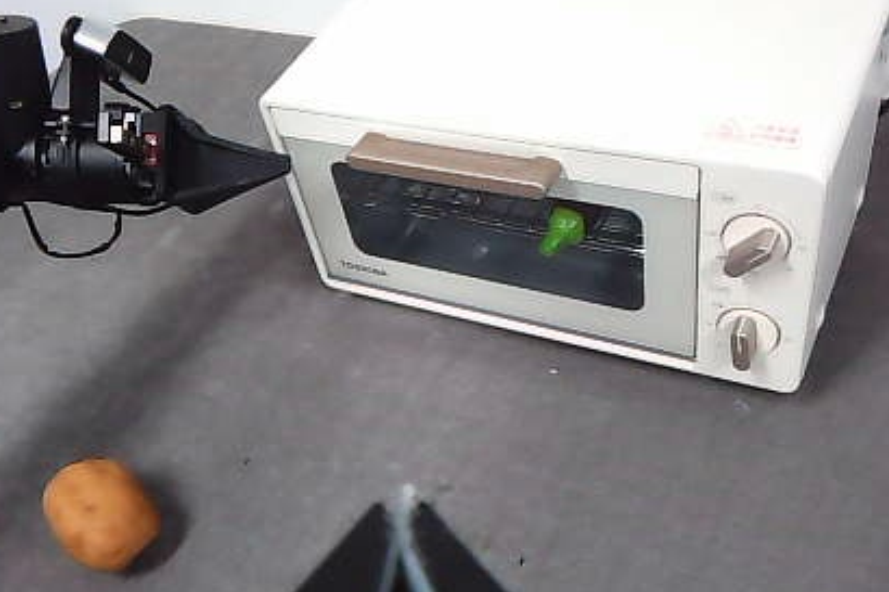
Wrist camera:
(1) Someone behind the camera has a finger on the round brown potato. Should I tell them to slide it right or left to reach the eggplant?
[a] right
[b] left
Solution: a
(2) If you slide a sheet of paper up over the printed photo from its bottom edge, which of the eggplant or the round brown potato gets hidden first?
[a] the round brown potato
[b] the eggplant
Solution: a
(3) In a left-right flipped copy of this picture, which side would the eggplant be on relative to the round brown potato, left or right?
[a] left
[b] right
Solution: a
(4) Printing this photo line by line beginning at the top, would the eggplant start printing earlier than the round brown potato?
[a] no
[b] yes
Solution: b
